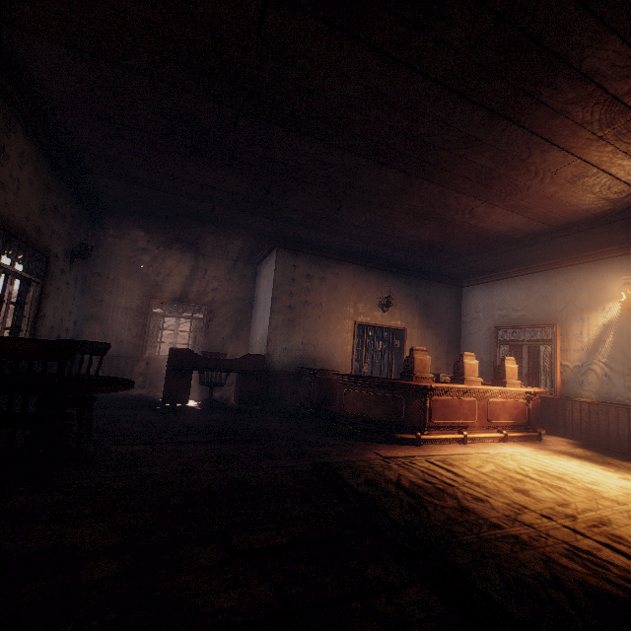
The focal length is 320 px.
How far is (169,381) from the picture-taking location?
6141 millimetres

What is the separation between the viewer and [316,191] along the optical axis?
5191 mm

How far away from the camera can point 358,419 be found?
210 inches

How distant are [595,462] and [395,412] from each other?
3053 mm

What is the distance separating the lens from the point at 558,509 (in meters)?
3.00

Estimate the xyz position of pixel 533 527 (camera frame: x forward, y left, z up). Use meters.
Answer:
(2.58, -1.79, -1.74)

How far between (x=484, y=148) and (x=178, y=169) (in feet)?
14.1

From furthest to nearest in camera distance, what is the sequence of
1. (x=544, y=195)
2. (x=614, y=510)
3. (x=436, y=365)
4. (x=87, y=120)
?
1. (x=436, y=365)
2. (x=544, y=195)
3. (x=87, y=120)
4. (x=614, y=510)

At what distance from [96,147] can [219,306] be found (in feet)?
15.7

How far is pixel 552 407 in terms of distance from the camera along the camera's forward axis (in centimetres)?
701

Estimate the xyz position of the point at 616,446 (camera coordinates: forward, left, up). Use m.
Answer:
(5.93, -5.66, -2.46)

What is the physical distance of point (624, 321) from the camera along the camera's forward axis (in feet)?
20.0

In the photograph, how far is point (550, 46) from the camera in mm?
2588

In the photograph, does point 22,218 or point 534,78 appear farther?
point 22,218

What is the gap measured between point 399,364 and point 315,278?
3.36 metres

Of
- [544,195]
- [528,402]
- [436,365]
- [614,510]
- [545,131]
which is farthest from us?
[436,365]

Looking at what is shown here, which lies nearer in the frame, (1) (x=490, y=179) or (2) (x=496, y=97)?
(2) (x=496, y=97)

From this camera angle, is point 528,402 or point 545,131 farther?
point 528,402

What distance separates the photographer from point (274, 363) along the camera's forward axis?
7242 millimetres

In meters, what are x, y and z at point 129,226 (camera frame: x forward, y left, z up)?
(7.50, 4.42, 2.12)

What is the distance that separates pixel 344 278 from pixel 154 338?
509 centimetres

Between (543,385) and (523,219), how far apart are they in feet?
13.2

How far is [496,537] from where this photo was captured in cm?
237
